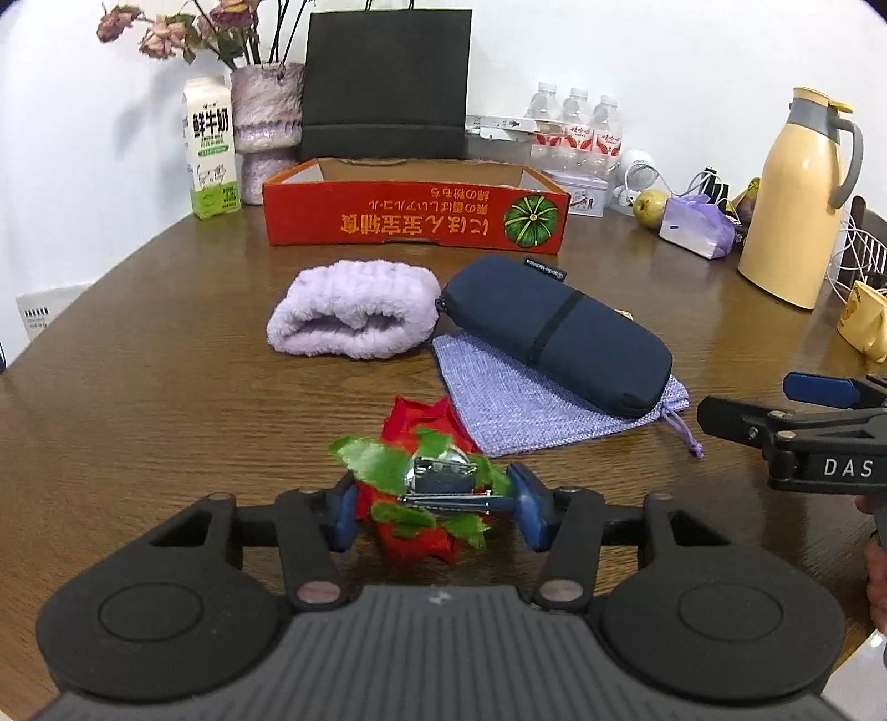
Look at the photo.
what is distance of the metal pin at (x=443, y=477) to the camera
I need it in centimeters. About 12.6 centimeters.
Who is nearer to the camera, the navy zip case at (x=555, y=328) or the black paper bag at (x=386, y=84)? The navy zip case.
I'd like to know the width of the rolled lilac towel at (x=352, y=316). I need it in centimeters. About 6.1 centimeters.
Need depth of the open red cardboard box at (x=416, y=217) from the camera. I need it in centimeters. About 40.1 centimeters.
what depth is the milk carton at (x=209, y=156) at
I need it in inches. About 19.5 inches.
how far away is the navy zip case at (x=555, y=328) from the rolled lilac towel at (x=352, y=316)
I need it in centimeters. About 11.0 centimeters.
